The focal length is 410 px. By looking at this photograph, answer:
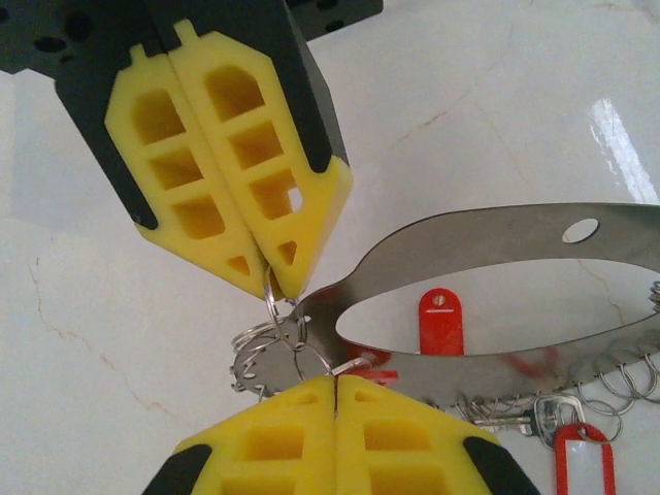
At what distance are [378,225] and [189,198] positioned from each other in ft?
0.519

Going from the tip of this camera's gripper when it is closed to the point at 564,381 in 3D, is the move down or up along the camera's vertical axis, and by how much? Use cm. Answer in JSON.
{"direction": "down", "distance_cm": 2.4}

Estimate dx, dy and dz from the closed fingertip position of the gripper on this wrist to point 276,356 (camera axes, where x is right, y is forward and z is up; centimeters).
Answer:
(-1.8, 2.8, 0.2)

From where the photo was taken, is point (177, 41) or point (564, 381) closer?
point (177, 41)

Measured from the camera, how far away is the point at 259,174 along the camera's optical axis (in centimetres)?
9.0

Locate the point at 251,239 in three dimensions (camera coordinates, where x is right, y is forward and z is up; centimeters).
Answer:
(-1.9, 9.7, 0.2)

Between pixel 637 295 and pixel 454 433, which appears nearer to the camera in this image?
pixel 454 433

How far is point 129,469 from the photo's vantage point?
0.270 metres

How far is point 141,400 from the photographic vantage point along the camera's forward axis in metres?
0.279

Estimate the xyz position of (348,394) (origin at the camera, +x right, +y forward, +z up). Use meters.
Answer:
(0.003, 0.080, -0.029)

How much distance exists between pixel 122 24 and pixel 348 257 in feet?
0.581

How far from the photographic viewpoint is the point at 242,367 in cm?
12.5

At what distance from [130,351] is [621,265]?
12.12 inches

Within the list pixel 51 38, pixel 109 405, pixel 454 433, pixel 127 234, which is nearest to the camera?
pixel 454 433

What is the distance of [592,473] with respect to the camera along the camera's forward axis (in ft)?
0.572

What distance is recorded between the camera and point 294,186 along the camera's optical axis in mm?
101

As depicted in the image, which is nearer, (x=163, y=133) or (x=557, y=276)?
(x=163, y=133)

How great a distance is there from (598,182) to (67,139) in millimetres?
431

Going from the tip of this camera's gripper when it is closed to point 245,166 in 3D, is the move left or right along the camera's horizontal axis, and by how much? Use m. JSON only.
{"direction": "left", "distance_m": 0.021}

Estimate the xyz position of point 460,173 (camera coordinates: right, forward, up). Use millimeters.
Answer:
(73, 227, 41)

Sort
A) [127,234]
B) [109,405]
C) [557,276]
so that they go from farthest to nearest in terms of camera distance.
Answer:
[127,234]
[109,405]
[557,276]

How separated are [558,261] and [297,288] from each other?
15.4 centimetres

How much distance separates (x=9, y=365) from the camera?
34.2 cm

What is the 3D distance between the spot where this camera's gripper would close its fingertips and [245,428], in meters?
0.030

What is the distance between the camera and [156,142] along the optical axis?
0.089m

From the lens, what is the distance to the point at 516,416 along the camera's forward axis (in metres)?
0.189

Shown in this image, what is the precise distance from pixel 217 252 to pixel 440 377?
10.8cm
